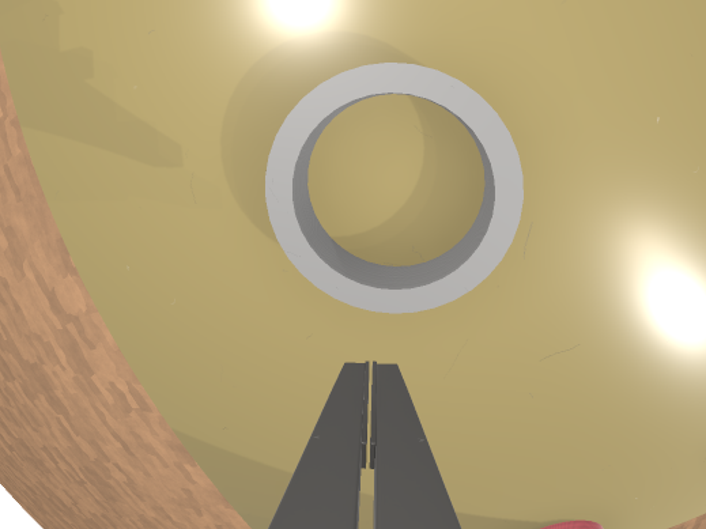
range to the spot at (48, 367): 1.494 meters
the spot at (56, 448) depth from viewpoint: 1.795 meters
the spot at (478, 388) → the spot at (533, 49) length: 0.168 meters
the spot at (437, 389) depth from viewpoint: 0.209 meters
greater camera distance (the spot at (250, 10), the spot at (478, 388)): the spot at (478, 388)
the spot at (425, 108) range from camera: 0.156 meters
